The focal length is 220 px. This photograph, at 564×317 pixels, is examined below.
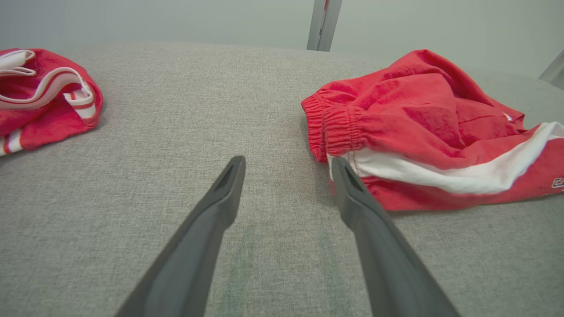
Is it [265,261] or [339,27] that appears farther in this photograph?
[339,27]

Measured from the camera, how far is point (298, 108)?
0.23 metres

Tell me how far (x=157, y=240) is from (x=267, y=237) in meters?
0.07

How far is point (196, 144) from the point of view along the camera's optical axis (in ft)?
0.58

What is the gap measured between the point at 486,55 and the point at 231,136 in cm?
98.0

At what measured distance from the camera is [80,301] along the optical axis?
0.10m

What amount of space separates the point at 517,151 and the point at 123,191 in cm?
29.9

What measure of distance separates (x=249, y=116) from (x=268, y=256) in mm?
127

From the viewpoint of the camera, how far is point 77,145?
0.536ft

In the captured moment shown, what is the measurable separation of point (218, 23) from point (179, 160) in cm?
53.6

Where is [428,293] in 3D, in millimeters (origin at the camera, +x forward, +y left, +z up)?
(52, -36, -35)

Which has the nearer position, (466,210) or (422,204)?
(422,204)

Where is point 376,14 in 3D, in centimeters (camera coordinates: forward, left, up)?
(59.1, -26.5, 39.1)

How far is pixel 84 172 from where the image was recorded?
0.15 meters

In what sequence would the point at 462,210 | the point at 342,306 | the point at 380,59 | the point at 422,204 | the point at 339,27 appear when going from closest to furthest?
1. the point at 342,306
2. the point at 422,204
3. the point at 462,210
4. the point at 380,59
5. the point at 339,27

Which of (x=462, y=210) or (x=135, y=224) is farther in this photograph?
(x=462, y=210)

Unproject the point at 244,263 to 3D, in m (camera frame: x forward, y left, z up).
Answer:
(0.125, 0.022, -0.066)

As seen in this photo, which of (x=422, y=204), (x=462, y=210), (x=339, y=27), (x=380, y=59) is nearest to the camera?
(x=422, y=204)

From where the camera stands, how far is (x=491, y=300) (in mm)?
126

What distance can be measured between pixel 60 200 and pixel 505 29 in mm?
1118

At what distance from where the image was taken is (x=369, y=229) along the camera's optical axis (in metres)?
0.07

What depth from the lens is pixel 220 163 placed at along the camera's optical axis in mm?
167

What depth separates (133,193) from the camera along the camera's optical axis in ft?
0.47
